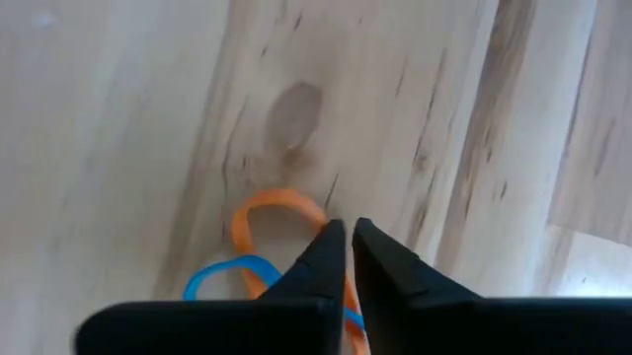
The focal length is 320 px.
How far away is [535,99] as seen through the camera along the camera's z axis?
12.9 centimetres

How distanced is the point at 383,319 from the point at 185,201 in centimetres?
7.2

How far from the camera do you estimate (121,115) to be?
10.3 centimetres

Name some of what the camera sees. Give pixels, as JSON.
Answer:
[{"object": "orange rubber band", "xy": [267, 213]}, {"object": "blue rubber band", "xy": [222, 276]}]

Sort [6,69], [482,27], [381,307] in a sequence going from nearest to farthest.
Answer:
[381,307] < [6,69] < [482,27]

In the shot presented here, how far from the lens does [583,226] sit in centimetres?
13.2

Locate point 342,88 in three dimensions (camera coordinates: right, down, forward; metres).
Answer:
(0.007, -0.032, 0.115)

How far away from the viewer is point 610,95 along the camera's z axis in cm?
13.5

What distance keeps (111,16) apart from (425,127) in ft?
0.372

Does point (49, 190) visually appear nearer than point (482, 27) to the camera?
Yes

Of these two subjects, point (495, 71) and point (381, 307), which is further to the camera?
point (495, 71)

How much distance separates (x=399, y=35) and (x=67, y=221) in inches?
5.09

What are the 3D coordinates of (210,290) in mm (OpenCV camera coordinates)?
(-37, 38, 107)

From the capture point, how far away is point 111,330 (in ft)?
0.112

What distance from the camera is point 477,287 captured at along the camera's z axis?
123 millimetres

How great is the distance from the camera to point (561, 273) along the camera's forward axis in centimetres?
13.0

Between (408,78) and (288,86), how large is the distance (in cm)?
4.5

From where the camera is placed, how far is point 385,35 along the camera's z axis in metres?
0.118
